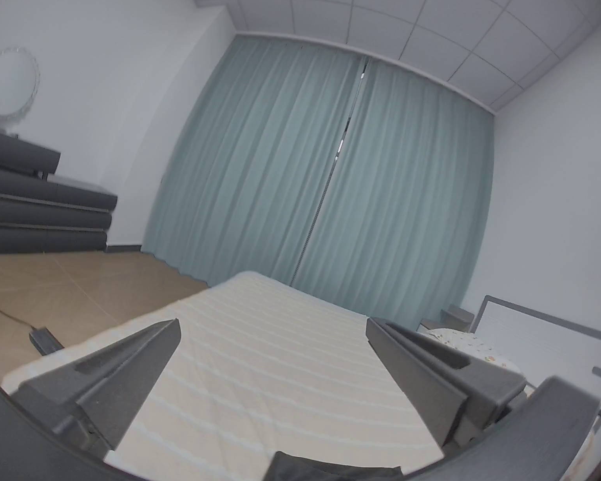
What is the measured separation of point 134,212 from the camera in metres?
1.59

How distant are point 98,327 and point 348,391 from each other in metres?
1.17

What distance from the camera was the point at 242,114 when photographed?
1.76m

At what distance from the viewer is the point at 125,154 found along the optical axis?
1348 millimetres

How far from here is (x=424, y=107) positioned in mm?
1698

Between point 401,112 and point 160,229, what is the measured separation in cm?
272.6

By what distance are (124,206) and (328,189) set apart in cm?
189.2

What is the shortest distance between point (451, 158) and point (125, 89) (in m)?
3.29

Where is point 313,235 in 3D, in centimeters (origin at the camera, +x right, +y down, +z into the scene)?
(11.3, -4.7, 175.8)

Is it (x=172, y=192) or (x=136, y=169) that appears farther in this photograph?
(x=172, y=192)

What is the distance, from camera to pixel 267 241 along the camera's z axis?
69.44 inches

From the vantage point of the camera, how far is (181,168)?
5.855ft

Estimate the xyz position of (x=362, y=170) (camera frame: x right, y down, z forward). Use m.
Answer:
(0.559, -0.614, 1.730)

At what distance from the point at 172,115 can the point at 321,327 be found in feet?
7.31

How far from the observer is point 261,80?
5.723ft

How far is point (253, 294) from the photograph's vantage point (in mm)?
1062

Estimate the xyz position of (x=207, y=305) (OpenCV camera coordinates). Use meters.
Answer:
(-0.355, 0.261, 0.727)

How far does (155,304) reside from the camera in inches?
45.53

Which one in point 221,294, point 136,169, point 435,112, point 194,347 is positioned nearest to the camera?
point 194,347

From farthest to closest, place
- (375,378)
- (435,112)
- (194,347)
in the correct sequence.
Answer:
(435,112)
(375,378)
(194,347)

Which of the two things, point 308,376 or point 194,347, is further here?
point 308,376

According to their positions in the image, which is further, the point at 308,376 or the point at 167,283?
the point at 167,283

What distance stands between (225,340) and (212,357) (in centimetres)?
10.5
